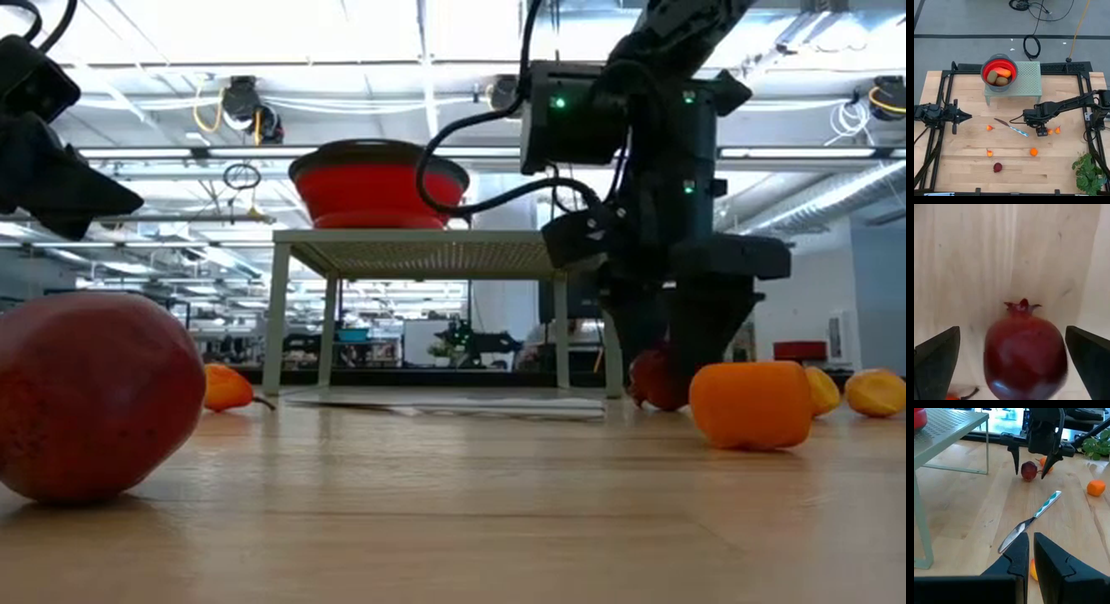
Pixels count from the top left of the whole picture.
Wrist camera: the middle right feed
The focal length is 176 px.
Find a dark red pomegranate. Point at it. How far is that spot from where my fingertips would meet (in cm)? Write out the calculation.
Where the fingertips would meet: pixel (1012, 332), depth: about 10.9 cm
Dark red pomegranate: pixel (1023, 351), depth: about 8.4 cm
Forward = object depth - fingertip depth = 8.4 - 10.9 = -2.5 cm
Right of the fingertips: about 0.3 cm
Down from the fingertips: about 0.5 cm
Distance = sqrt(forward^2 + right^2 + down^2) = sqrt((-2.5)^2 + 0.3^2 + 0.5^2) = 2.6 cm
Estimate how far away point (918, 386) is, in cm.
6.0
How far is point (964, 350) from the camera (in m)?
0.121
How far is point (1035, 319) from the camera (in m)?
0.096
